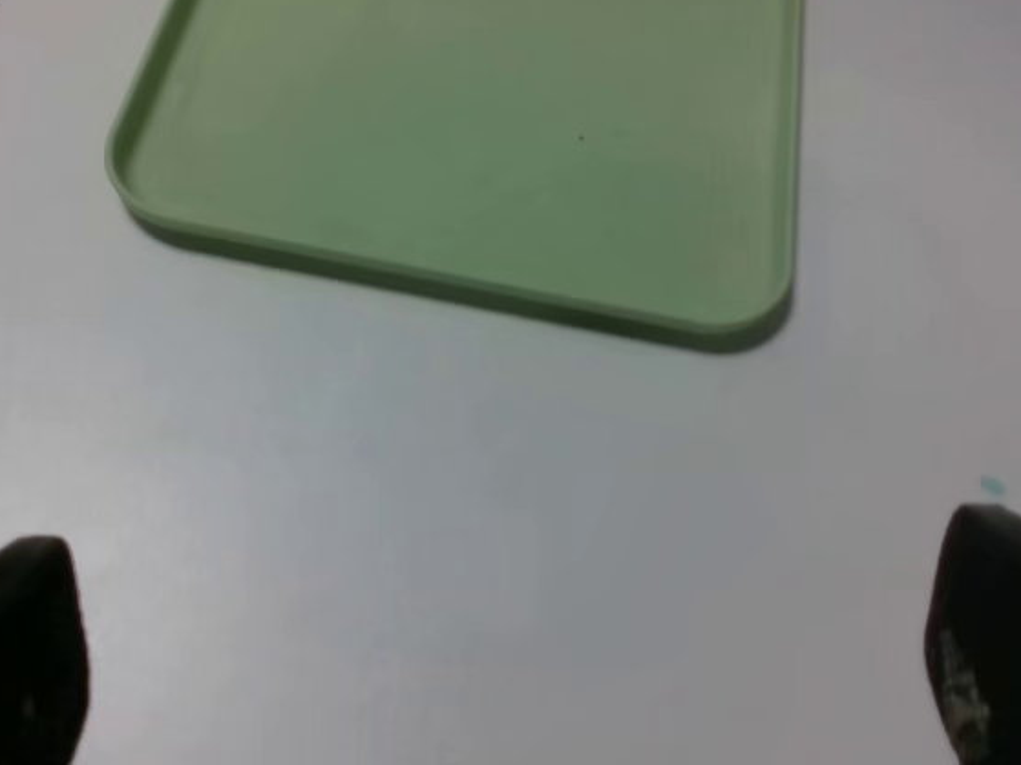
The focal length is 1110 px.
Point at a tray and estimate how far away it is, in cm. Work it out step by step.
Location: (517, 99)
Edges: (128, 98), (796, 118)
Size in the image = √((796 − 128)² + (118 − 98)²) = 668 px
Physical size ≈ 27.5 cm
Distance from the camera = focal length × physical size / size in the image = 1110 × 27.5 / 668 = 45.7 cm
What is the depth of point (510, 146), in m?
0.45
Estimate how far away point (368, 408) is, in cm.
39.0
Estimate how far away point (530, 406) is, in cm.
39.6
